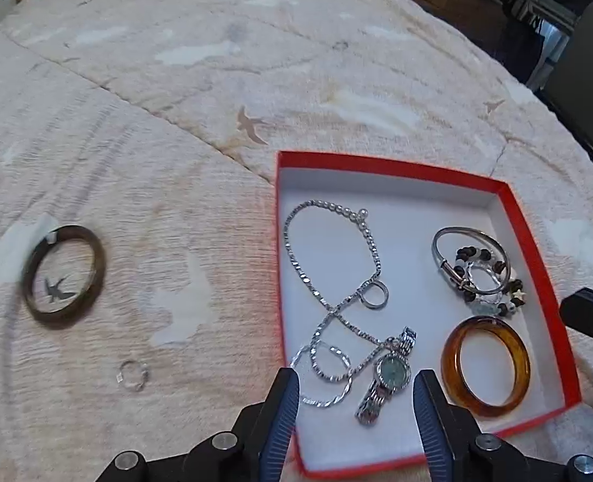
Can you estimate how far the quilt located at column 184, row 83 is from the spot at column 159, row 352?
I'd say 0.302 metres.

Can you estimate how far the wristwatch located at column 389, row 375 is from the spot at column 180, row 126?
I'd say 0.277 metres.

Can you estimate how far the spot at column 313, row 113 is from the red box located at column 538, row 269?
I'd say 0.249 metres.

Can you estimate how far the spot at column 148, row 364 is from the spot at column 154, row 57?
I'd say 0.412 metres.

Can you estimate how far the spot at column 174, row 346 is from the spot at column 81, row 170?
I'd say 0.191 metres.

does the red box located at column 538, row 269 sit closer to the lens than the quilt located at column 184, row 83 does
Yep.

